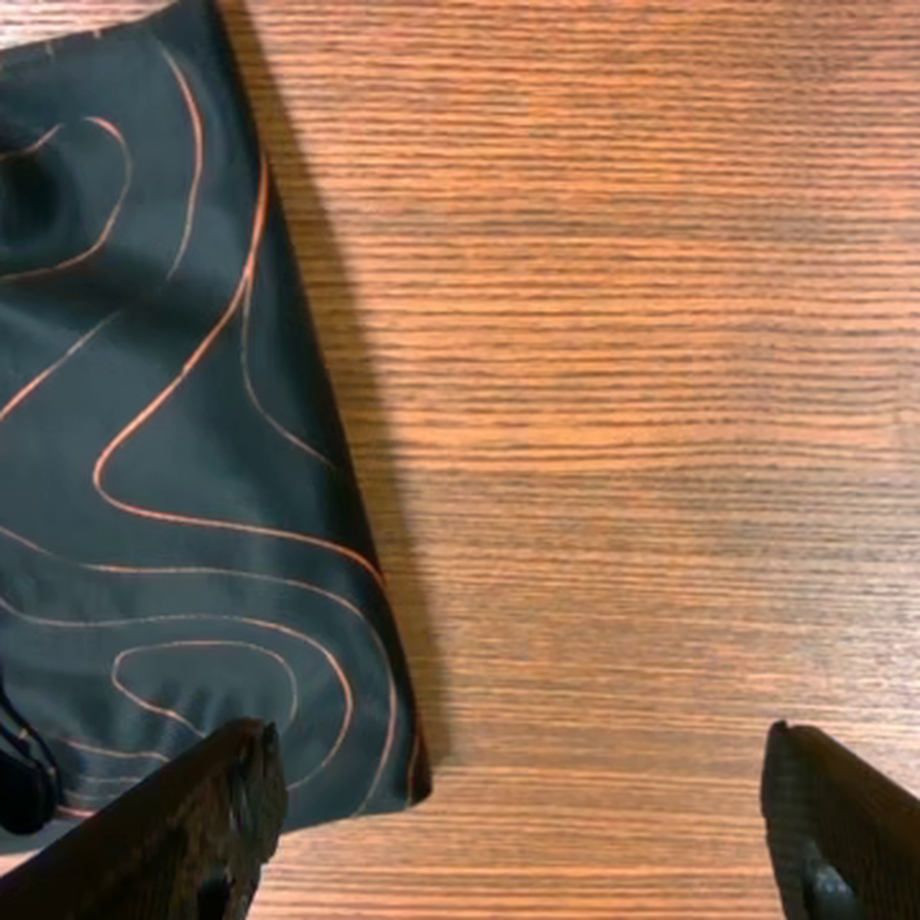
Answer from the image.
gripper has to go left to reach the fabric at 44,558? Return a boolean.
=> True
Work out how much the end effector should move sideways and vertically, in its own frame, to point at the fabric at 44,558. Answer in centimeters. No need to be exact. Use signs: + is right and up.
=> -12, -3
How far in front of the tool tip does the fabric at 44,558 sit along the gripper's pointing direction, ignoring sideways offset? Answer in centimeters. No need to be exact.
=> 10
